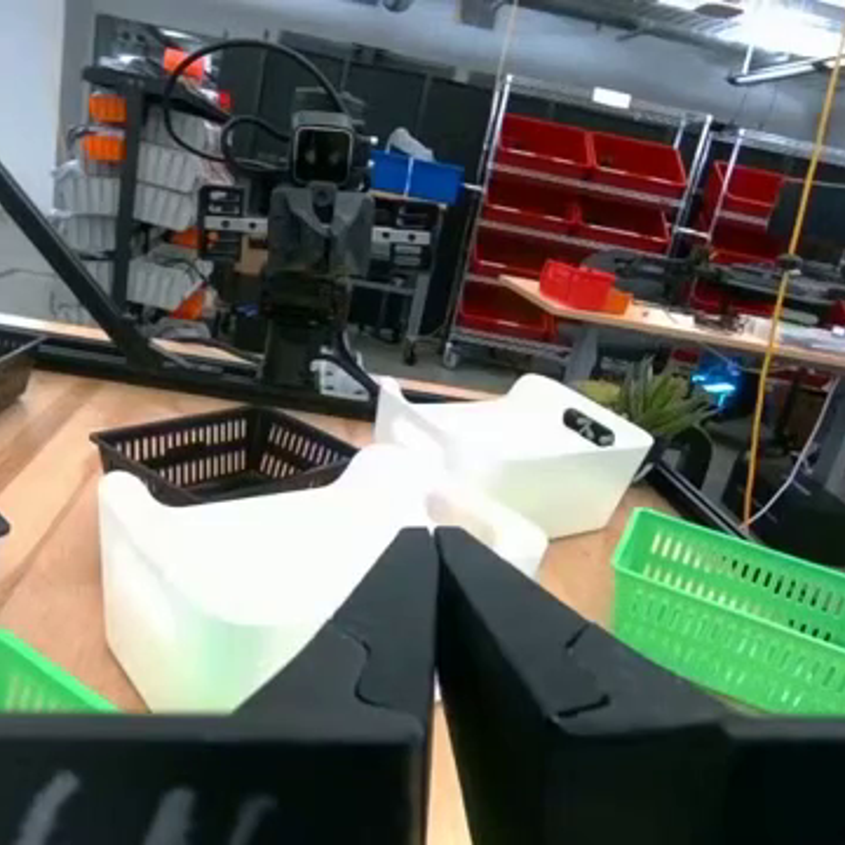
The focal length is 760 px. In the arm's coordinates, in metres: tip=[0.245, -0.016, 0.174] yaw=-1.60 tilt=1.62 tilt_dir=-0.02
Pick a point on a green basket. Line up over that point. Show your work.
Green basket: pixel (766, 625)
Where the gripper would land: below the image
Gap right in the image ≈ 0.228 m
Gap up in the image ≈ 0.242 m
Image right, in the arm's axes = (cos(yaw), sin(yaw)) = (cos(-1.60), sin(-1.60)) = (-0.029, -1.000)
Image up, in the arm's axes = (-sin(yaw), cos(yaw)) = (1.000, -0.029)
Move = gap right * image right + gap up * image up = 0.228 * (-0.029, -1.000) + 0.242 * (1.000, -0.029) = (0.235, -0.235) m
Goal = tip + move = (0.245, -0.016) + (0.235, -0.235) = (0.480, -0.251) m
Length of the move = sqrt(0.235^2 + (-0.235)^2) = 0.332 m
Lined up to begin with (within 0.02 m)? 0.332 >= 0.02, so no
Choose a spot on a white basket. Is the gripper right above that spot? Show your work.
White basket: pixel (531, 468)
Where the gripper would land: below the image
Gap right in the image ≈ 0.127 m
Gap up in the image ≈ 0.373 m
Image right, in the arm's axes = (cos(yaw), sin(yaw)) = (cos(-1.60), sin(-1.60)) = (-0.029, -1.000)
Image up, in the arm's axes = (-sin(yaw), cos(yaw)) = (1.000, -0.029)
Move = gap right * image right + gap up * image up = 0.127 * (-0.029, -1.000) + 0.373 * (1.000, -0.029) = (0.369, -0.138) m
Goal = tip + move = (0.245, -0.016) + (0.369, -0.138) = (0.614, -0.154) m
Length of the move = sqrt(0.369^2 + (-0.138)^2) = 0.394 m
Lined up (within 0.02 m)? 0.394 >= 0.02, so no
